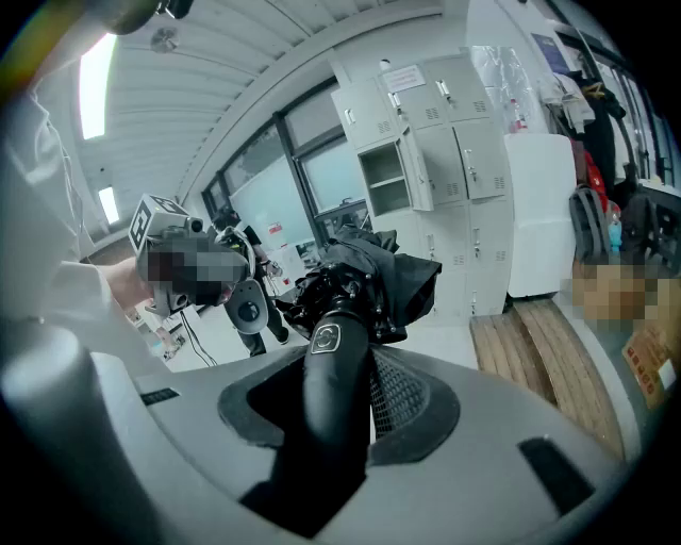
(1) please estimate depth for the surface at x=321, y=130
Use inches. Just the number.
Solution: 59.0
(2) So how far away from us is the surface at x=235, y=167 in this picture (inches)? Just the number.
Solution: 88.9
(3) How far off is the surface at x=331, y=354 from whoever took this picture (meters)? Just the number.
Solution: 0.091
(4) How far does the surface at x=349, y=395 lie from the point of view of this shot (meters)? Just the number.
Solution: 0.079
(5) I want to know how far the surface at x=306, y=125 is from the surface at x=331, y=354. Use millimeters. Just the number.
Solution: 2329
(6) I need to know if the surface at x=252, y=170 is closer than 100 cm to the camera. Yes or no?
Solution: No.
